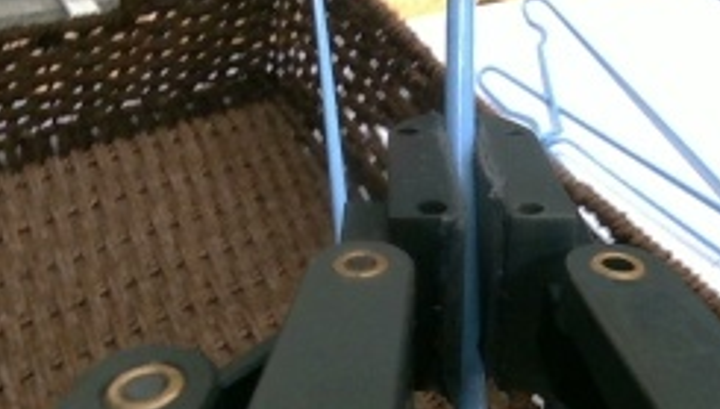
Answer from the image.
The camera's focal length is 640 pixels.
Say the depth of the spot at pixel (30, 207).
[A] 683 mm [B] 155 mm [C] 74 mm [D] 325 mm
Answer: D
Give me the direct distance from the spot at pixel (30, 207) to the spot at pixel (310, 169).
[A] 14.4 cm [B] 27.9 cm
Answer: A
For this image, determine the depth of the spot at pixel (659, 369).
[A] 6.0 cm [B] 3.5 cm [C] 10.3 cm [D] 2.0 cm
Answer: A
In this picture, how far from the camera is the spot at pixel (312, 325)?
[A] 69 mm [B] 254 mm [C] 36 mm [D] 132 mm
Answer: A
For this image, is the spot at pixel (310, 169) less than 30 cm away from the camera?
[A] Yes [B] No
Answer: B
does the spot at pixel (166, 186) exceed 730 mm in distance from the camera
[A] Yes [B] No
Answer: B
